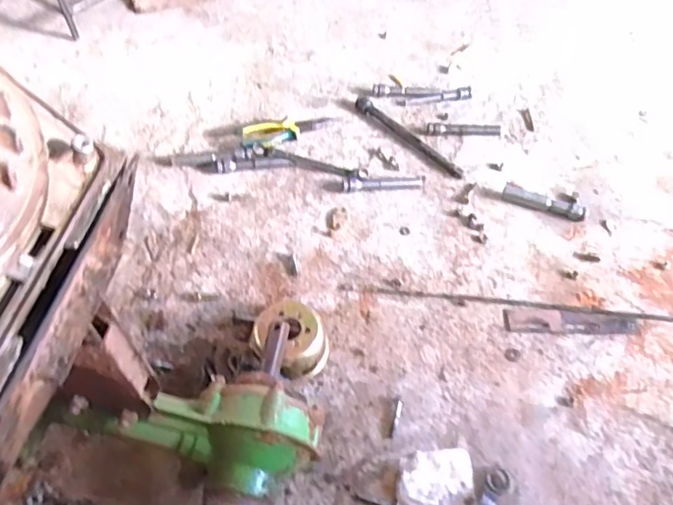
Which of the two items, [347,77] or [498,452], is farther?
[347,77]

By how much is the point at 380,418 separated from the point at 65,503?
372mm

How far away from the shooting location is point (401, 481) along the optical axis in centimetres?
61.2

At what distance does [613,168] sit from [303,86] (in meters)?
0.593

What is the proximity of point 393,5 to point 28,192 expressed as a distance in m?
1.100

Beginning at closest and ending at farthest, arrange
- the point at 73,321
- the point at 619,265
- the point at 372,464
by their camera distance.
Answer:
the point at 73,321, the point at 372,464, the point at 619,265

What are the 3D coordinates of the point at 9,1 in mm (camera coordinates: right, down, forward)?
(-724, -554, 1161)

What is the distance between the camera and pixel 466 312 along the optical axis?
0.758 meters

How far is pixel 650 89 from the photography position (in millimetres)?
1079

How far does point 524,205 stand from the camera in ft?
2.862

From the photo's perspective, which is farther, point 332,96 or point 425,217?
point 332,96

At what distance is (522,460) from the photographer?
2.114 feet

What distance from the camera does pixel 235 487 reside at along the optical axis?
516 millimetres

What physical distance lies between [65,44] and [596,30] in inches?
45.24

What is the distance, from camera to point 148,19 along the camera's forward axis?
3.737 ft

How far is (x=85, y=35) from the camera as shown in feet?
3.533

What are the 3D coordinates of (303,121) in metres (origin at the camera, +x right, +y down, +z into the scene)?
(-0.061, -0.239, 0.957)

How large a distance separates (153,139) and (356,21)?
1.795 feet

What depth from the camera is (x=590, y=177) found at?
918mm

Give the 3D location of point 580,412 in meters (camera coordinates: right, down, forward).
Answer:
(0.318, 0.209, 0.684)

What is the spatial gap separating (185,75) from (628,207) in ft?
2.767

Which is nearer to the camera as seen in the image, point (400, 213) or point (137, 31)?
point (400, 213)

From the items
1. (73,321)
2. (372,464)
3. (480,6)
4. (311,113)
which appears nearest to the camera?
(73,321)
